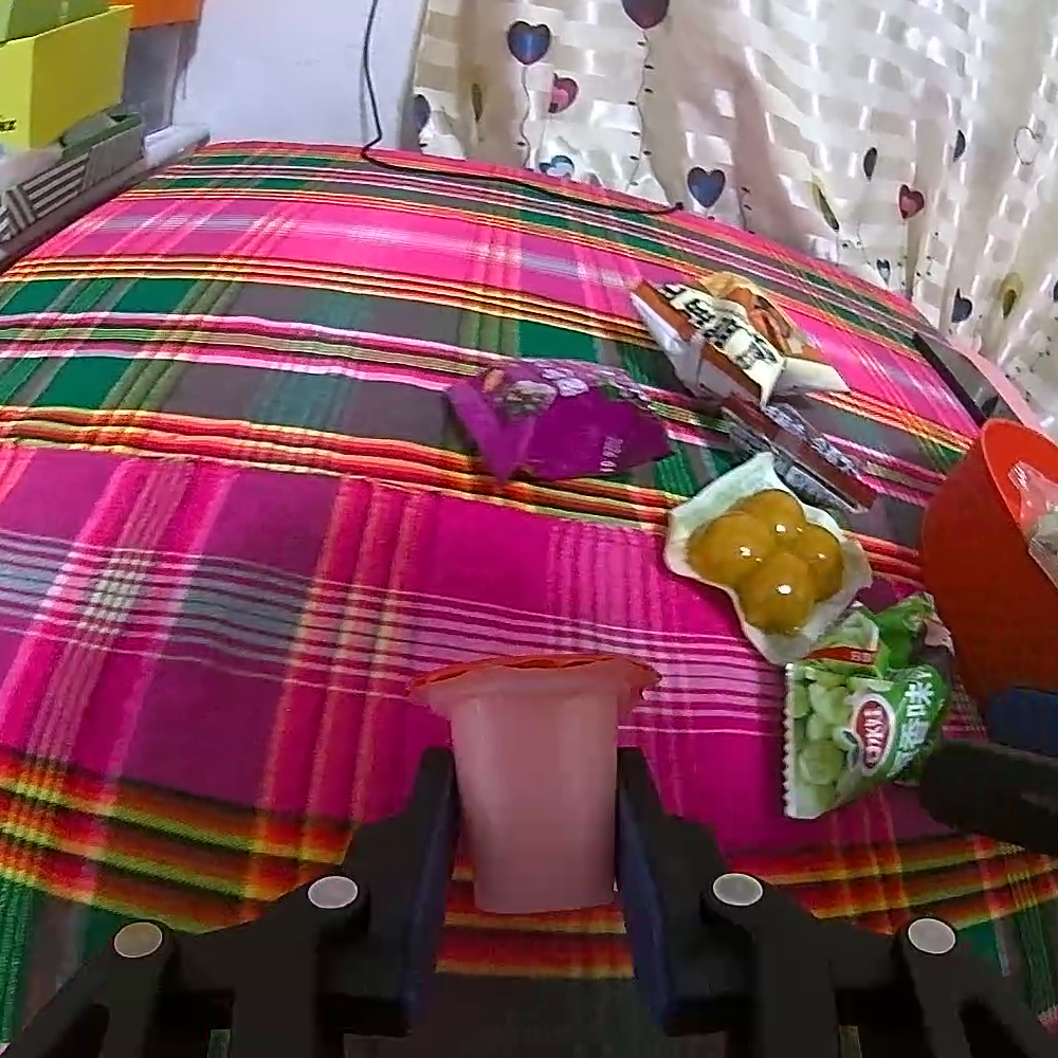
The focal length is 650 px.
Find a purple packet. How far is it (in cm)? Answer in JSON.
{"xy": [550, 419], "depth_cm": 19.5}
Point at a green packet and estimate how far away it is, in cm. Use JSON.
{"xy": [868, 701], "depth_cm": 15.2}
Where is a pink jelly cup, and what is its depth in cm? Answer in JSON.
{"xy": [532, 721], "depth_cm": 10.3}
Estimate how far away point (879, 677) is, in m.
0.16
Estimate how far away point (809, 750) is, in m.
0.15
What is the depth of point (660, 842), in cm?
9.0
